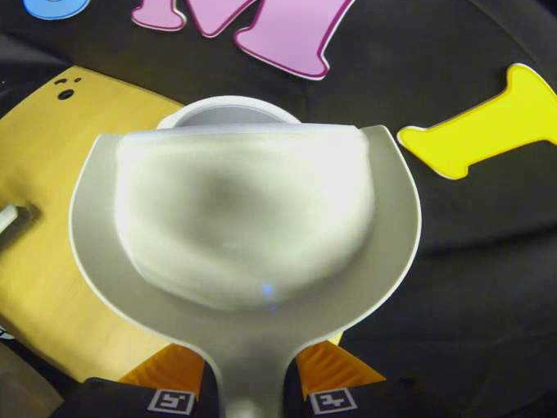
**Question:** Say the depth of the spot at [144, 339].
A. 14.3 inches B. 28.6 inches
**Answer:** A.

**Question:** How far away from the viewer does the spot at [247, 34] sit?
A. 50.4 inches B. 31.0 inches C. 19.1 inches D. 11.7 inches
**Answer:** D.

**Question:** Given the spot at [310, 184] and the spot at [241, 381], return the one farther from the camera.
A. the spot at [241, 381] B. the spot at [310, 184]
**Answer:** B.

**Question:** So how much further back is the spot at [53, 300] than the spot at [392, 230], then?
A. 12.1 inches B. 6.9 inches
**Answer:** B.

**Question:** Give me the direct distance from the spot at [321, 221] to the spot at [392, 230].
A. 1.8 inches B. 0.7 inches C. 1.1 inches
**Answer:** A.

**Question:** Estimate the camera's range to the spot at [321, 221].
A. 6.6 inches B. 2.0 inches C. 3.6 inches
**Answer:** A.

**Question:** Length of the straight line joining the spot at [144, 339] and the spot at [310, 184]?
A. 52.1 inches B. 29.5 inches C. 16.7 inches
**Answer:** C.

